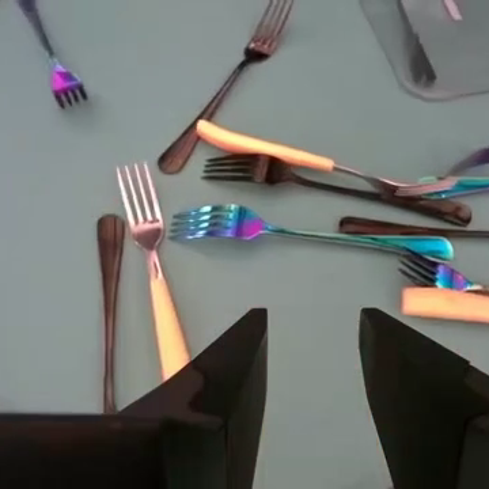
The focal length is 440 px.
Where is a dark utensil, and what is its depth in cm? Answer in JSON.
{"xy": [257, 169], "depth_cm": 32.8}
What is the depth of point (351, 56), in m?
0.399
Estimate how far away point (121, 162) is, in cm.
34.0
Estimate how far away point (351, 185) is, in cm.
33.8
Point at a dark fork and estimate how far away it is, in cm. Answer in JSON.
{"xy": [262, 42], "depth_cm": 39.6}
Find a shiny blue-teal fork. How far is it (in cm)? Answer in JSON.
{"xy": [227, 219], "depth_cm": 30.1}
